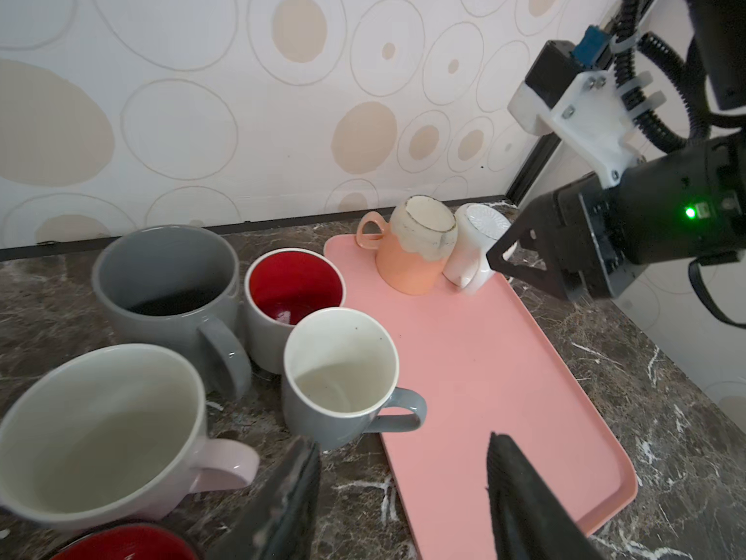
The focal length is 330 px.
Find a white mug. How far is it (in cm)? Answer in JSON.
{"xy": [483, 223], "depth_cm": 43.8}
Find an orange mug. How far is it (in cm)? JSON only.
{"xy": [415, 241], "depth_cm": 38.0}
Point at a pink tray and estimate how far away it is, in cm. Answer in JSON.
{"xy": [490, 374], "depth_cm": 39.2}
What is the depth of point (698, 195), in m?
0.160
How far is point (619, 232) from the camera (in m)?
0.192
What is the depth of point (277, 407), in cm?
29.4
